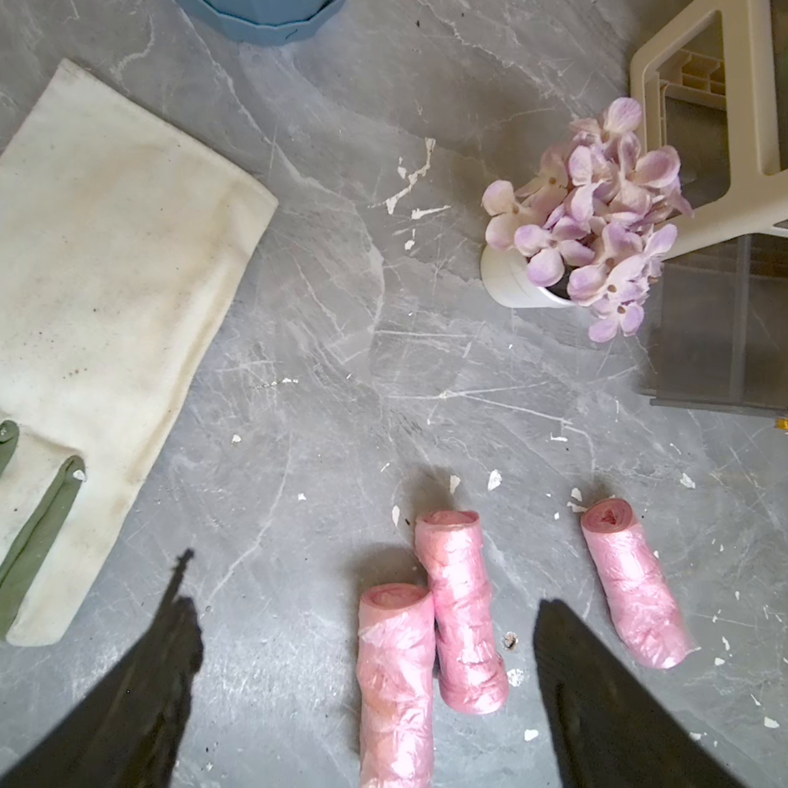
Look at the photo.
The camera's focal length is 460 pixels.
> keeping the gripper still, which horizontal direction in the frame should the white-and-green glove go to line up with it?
Right.
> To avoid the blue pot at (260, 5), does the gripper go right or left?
Right.
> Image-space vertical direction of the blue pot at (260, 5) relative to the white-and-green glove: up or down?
Up.
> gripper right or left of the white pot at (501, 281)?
Left.
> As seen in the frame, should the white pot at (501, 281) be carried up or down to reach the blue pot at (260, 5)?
Up.
